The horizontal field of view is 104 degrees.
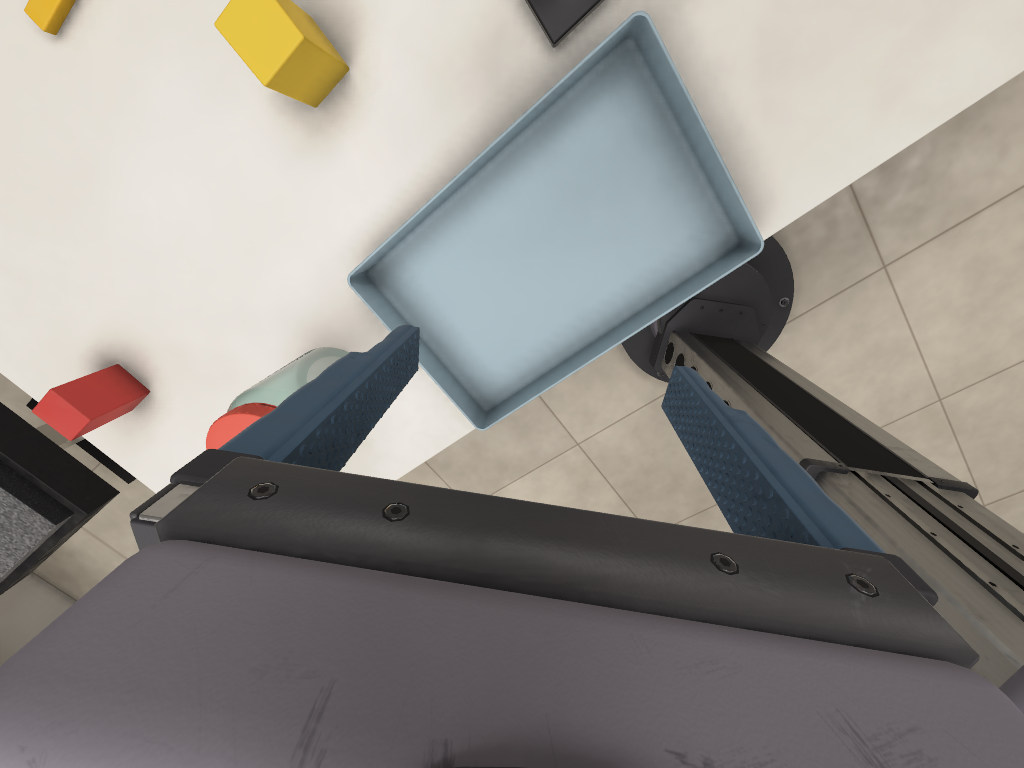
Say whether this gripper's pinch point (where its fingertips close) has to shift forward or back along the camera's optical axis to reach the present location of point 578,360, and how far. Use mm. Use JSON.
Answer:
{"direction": "forward", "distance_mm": 233}

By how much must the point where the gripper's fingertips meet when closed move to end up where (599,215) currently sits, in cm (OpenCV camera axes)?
(7.3, -16.2, 19.8)

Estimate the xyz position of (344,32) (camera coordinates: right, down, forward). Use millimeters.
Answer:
(-151, -317, 362)

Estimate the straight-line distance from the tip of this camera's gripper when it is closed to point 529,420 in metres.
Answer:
1.179

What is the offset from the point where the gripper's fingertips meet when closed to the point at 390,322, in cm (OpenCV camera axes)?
(-14.6, -5.7, 22.2)

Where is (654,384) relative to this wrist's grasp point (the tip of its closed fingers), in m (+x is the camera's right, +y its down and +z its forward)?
(0.442, 0.010, 1.083)

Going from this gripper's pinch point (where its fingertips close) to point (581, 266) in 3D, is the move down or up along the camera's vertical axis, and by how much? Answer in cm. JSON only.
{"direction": "up", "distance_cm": 11.6}

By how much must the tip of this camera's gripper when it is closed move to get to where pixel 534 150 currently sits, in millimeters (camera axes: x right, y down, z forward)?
(6, -216, 179)

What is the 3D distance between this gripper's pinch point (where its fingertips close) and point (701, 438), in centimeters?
8.2

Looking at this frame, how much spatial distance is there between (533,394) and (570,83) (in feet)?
0.954

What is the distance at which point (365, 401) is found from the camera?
5.70 inches

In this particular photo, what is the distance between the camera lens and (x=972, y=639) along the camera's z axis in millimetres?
326

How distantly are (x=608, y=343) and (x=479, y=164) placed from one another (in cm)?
21.4

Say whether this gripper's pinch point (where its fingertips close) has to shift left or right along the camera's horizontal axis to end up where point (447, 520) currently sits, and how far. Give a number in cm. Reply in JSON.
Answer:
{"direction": "left", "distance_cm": 2.7}

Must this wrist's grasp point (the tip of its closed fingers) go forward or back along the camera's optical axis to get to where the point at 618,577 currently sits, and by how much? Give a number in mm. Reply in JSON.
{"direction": "back", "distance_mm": 143}

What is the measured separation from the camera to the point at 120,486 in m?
1.640

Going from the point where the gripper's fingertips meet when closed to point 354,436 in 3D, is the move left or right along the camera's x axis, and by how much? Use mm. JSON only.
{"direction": "left", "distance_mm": 70}

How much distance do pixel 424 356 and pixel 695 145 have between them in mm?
334

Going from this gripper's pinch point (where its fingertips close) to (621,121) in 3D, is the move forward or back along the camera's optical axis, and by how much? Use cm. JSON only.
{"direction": "forward", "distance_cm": 16.5}

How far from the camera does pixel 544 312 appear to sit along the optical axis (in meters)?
0.450
